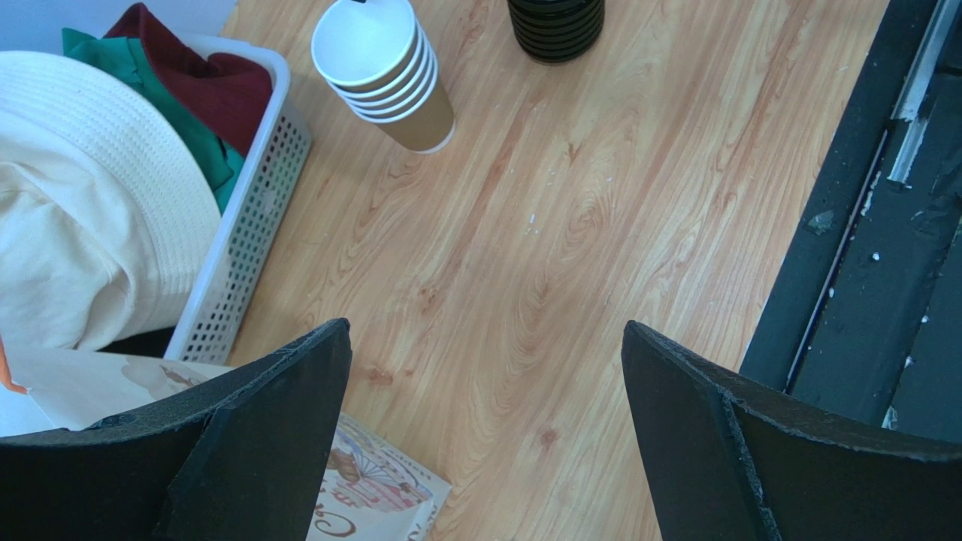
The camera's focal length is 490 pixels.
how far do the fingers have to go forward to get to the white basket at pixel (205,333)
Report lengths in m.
Approximately 0.164 meters
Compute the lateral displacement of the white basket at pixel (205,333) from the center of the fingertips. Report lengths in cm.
Left: 26.4 centimeters
